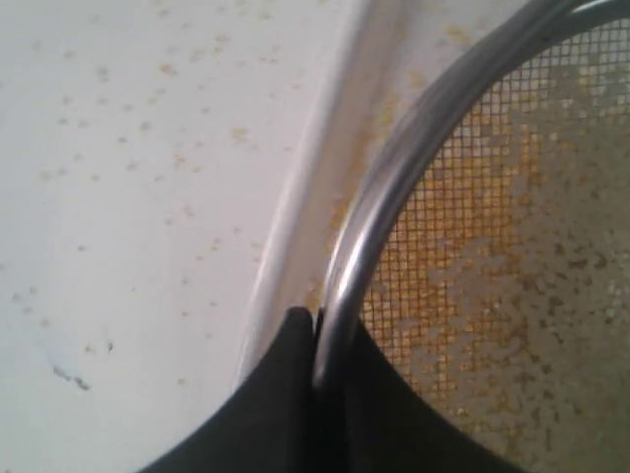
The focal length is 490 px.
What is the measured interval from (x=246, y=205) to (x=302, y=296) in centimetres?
3.7

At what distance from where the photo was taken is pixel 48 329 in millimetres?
165

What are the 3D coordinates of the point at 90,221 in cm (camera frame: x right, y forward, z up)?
(-7.4, 16.2, 0.5)

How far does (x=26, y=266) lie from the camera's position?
0.529ft

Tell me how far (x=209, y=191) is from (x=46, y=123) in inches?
2.18

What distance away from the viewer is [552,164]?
6.52 inches

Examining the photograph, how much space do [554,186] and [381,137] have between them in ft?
0.20

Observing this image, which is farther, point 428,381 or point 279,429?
point 428,381

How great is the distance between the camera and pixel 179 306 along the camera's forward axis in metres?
0.17

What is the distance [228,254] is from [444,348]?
0.08 metres

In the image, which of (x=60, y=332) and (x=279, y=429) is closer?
(x=279, y=429)

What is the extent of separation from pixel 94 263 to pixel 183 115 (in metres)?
0.06

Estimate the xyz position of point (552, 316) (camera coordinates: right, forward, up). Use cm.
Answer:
(8.1, 17.1, -2.7)

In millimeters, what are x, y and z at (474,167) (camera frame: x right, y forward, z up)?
(54, 164, 23)

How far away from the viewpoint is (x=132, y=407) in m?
0.17

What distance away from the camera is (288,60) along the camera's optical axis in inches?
6.38

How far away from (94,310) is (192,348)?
0.114ft

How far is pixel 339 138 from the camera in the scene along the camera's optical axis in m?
0.17

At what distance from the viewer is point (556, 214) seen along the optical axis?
0.17 m

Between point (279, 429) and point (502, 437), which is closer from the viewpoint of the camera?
point (279, 429)

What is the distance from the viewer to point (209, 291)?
0.17m
